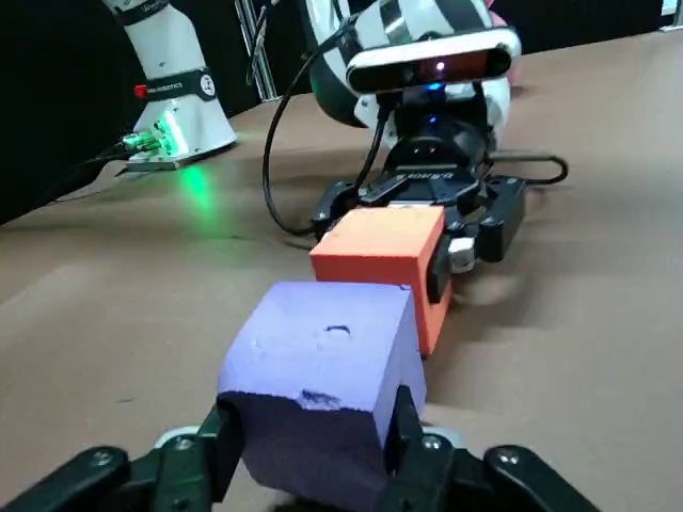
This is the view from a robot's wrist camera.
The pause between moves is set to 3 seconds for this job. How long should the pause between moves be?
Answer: 3 seconds
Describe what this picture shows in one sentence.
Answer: Two robot grippers each hold a coloured block close together above a brown surface, with another piece of white robotic equipment in the background.
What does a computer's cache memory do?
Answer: It keeps frequently used data close to the processor so it can be reached faster.
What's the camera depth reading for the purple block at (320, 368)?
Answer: About 12.6 centimetres.
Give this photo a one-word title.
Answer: Robotics
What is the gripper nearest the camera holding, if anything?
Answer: A purple block
